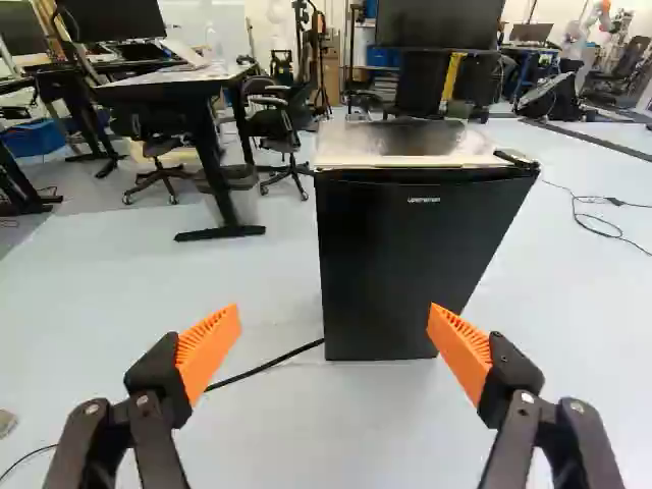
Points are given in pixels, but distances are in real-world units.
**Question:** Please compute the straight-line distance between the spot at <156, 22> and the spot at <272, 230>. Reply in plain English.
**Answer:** About 1.49 meters, straight-line.

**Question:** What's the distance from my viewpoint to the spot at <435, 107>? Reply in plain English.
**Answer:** 3.49 meters.

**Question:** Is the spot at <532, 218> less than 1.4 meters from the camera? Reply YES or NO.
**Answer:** NO.

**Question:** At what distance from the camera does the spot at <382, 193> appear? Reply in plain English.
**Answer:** Depth: 0.51 meters.

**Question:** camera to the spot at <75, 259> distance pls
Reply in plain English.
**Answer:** Estimated at 1.35 meters.

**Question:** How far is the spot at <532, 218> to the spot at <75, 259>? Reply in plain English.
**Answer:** That's roughly 3.01 meters.

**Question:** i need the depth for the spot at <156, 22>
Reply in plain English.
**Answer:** It's 1.46 meters away.

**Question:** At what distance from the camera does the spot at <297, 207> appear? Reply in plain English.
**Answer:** It's 1.85 meters away.

